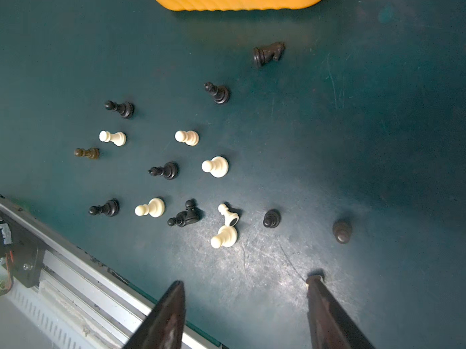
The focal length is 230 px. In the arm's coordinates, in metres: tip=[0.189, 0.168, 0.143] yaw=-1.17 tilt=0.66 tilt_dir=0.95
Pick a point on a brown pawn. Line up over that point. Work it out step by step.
Brown pawn: pixel (90, 153)
Spot straight below the gripper: (292, 235)
Gap right in the image ≈ -0.277 m
Gap up in the image ≈ 0.087 m
Image right, in the arm's axes = (cos(yaw), sin(yaw)) = (cos(-1.17), sin(-1.17)) = (0.390, -0.921)
Image up, in the arm's axes = (-sin(yaw), cos(yaw)) = (0.921, 0.390)
Move = gap right × image right + gap up × image up = -0.277 × (0.390, -0.921) + 0.087 × (0.921, 0.390) = (-0.028, 0.289) m
Goal = tip + move = (0.189, 0.168) + (-0.028, 0.289) = (0.161, 0.457) m
Length of the move = √((-0.028)² + 0.289²) = 0.290 m
Lined up to begin with (within 0.02 m)? 0.290 ≥ 0.02, so no
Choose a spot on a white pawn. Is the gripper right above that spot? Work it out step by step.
White pawn: pixel (155, 207)
Spot straight below the gripper: (292, 235)
Gap right in the image ≈ -0.160 m
Gap up in the image ≈ 0.020 m
Image right, in the arm's axes = (cos(yaw), sin(yaw)) = (cos(-1.17), sin(-1.17)) = (0.390, -0.921)
Image up, in the arm's axes = (-sin(yaw), cos(yaw)) = (0.921, 0.390)
Move = gap right × image right + gap up × image up = -0.160 × (0.390, -0.921) + 0.020 × (0.921, 0.390) = (-0.044, 0.155) m
Goal = tip + move = (0.189, 0.168) + (-0.044, 0.155) = (0.145, 0.323) m
Length of the move = √((-0.044)² + 0.155²) = 0.161 m
Lined up (within 0.02 m)? 0.161 ≥ 0.02, so no
